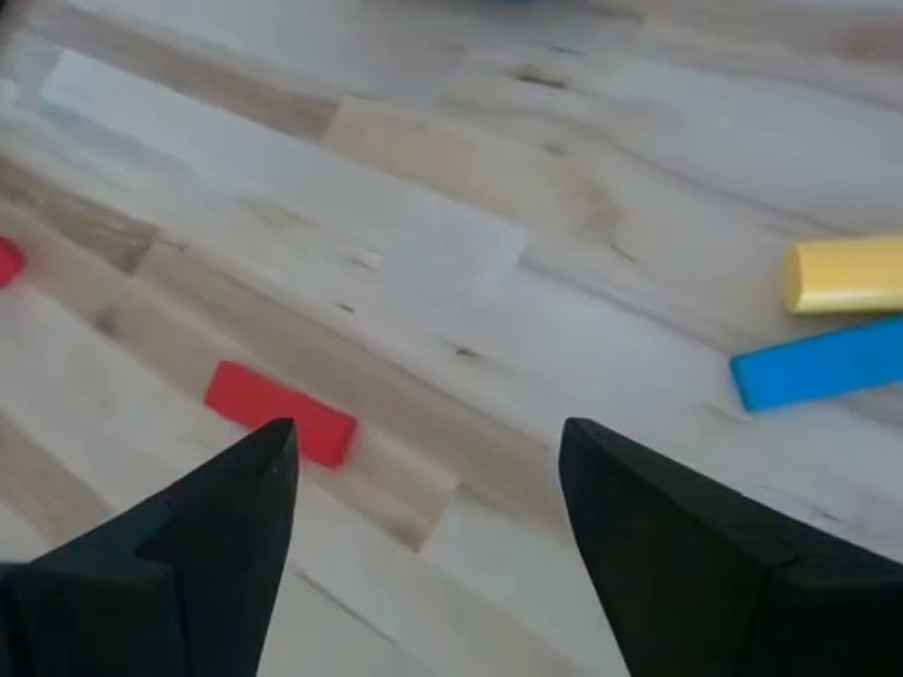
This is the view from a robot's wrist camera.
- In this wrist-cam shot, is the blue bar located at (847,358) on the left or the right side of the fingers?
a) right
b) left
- a) right
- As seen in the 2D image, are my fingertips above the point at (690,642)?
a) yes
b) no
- a) yes
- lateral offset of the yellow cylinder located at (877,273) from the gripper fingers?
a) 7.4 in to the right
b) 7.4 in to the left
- a) 7.4 in to the right
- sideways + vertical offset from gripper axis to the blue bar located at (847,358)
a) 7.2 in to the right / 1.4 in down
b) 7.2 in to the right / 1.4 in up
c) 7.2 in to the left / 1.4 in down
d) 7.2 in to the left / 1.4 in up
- a) 7.2 in to the right / 1.4 in down
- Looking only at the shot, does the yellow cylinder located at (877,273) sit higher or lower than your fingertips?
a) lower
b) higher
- b) higher
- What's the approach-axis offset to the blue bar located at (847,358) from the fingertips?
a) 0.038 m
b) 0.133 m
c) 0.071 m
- b) 0.133 m
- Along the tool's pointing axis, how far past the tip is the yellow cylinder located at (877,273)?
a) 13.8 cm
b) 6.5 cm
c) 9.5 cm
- a) 13.8 cm
